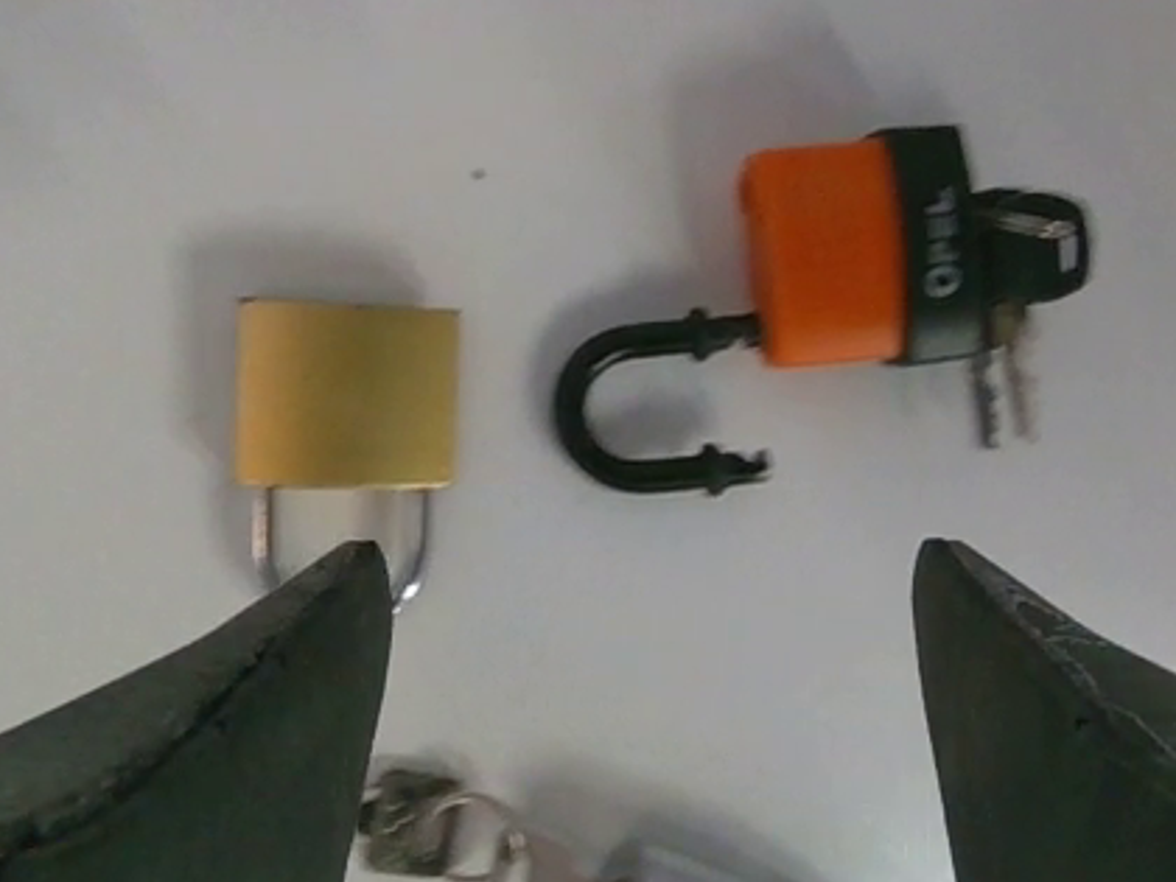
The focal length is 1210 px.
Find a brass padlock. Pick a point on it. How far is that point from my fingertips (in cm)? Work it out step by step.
Where the fingertips would meet: pixel (649, 563), depth ≈ 14.9 cm
Brass padlock: pixel (351, 368), depth ≈ 19.9 cm
Forward = object depth − fingertip depth = 19.9 − 14.9 = 5.0 cm
Right of the fingertips ≈ -5.0 cm
Down from the fingertips ≈ -2.6 cm
Straight-line distance = √(forward² + right² + down²) = √(5.0² + (-5.0)² + (-2.6)²) = 7.5 cm
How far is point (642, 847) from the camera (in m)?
0.230
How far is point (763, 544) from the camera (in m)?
0.244
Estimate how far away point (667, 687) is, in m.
0.236
